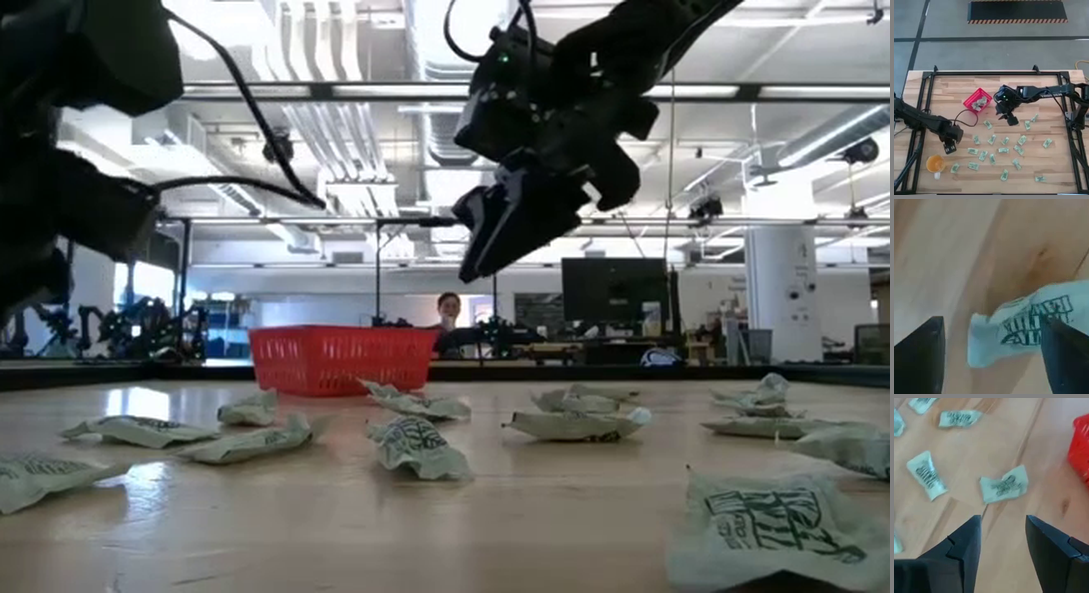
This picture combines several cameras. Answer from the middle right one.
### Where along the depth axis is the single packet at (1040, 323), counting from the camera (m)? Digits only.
0.116

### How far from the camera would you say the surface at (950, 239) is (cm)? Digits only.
10.2

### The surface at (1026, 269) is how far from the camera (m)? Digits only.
0.114

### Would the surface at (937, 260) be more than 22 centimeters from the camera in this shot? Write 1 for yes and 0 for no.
0

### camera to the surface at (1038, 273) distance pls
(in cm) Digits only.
11.6

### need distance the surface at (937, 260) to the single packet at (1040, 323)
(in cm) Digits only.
4.3

